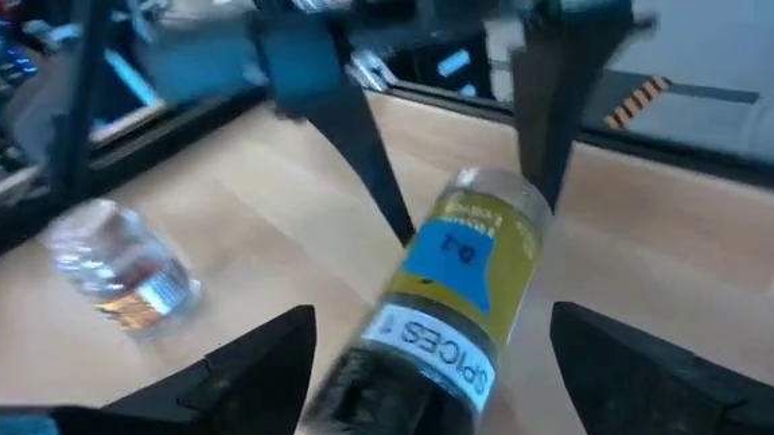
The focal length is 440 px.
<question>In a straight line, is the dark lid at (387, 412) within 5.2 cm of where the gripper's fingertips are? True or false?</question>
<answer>true</answer>
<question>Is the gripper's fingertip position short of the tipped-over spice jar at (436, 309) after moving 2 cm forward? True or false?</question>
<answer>false</answer>
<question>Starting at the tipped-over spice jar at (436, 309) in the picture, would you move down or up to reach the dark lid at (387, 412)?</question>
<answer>down</answer>
